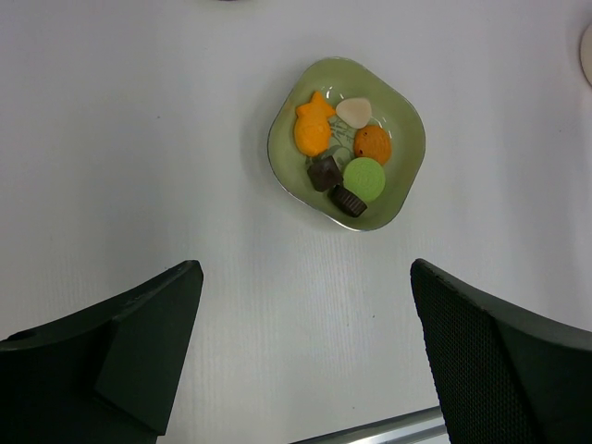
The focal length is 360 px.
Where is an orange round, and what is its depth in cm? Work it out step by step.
Position in the image: (373, 141)
Edge pixels: (355, 137), (391, 148)
Apparent size = √((391 − 355)² + (148 − 137)²) = 38 px
Physical size ≈ 3.9 cm
Depth = focal length × physical size ÷ apparent size = 360 × 3.9 ÷ 38 = 36.9 cm
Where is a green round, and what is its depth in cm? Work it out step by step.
Position in the image: (364, 179)
Edge pixels: (347, 164), (382, 190)
Apparent size = √((382 − 347)² + (190 − 164)²) = 44 px
Physical size ≈ 4.3 cm
Depth = focal length × physical size ÷ apparent size = 360 × 4.3 ÷ 44 = 35.2 cm
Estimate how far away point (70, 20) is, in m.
0.288
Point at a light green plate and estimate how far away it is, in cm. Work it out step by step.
Position in the image: (339, 79)
Edge pixels: (284, 104), (413, 183)
Apparent size = √((413 − 284)² + (183 − 104)²) = 151 px
Physical size ≈ 14.1 cm
Depth = focal length × physical size ÷ apparent size = 360 × 14.1 ÷ 151 = 33.6 cm
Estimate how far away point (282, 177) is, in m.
0.323
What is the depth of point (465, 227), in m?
0.405
